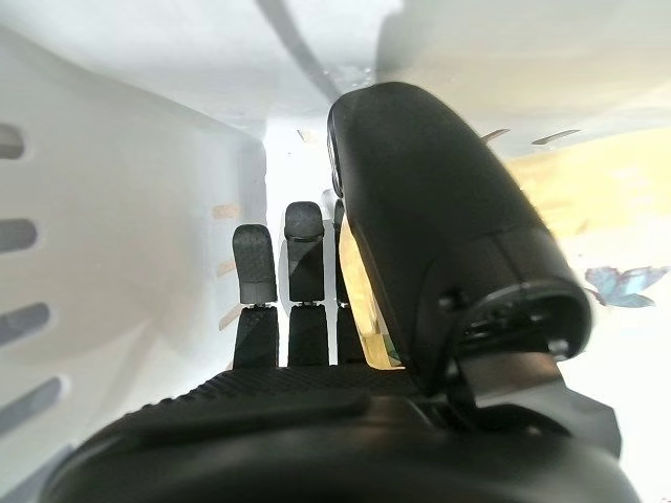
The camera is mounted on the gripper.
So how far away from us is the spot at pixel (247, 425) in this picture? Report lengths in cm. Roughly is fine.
5cm.
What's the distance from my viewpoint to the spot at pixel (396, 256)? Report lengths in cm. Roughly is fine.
6cm.
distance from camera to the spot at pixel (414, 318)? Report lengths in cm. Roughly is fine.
5cm.
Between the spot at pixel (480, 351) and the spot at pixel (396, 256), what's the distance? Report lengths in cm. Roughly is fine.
2cm.
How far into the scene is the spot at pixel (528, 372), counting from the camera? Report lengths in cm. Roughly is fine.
5cm.
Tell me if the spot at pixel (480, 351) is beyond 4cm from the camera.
Yes.
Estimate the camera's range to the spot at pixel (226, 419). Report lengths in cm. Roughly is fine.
5cm.
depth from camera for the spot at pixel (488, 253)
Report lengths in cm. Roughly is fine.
5cm.
